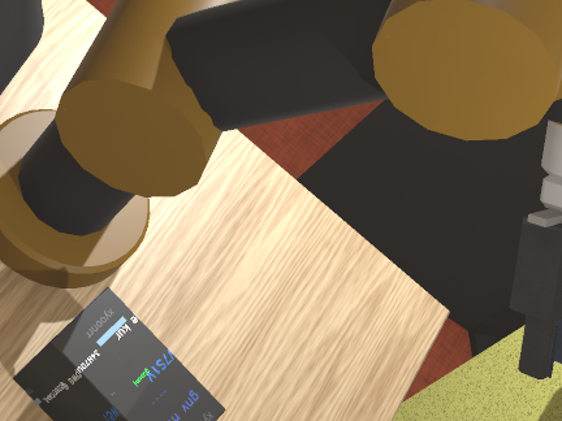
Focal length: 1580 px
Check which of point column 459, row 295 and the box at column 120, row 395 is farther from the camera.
Point column 459, row 295
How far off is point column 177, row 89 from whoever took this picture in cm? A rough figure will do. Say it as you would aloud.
One hundred two centimetres
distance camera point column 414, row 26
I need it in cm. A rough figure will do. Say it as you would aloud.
Ninety-one centimetres
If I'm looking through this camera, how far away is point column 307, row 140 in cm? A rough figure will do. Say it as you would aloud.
Two hundred fifty-eight centimetres
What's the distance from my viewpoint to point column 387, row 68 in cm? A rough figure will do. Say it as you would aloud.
Ninety-four centimetres
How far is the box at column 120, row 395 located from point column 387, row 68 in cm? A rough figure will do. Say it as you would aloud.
Thirty-two centimetres
